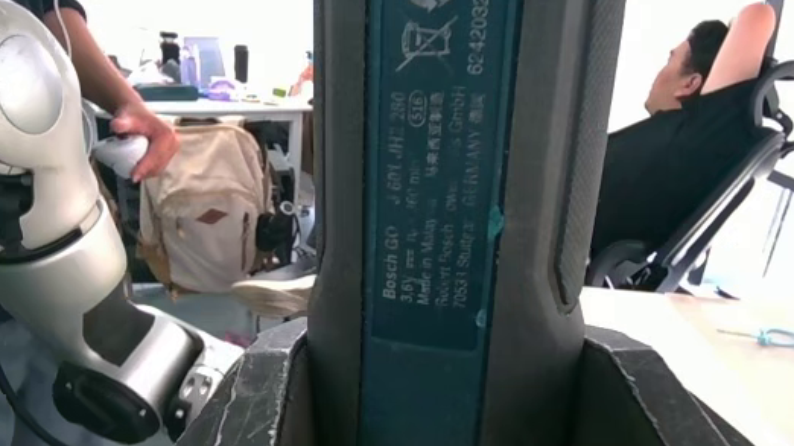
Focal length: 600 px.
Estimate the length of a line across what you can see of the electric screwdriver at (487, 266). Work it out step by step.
Real size ≈ 3.2 cm
Opposite edges: (320, 265), (585, 268)
Size in pixels = √((585 - 320)² + (268 - 265)²) = 265 px
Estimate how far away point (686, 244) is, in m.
1.17
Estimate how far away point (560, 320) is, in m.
0.07
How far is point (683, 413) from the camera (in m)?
0.07
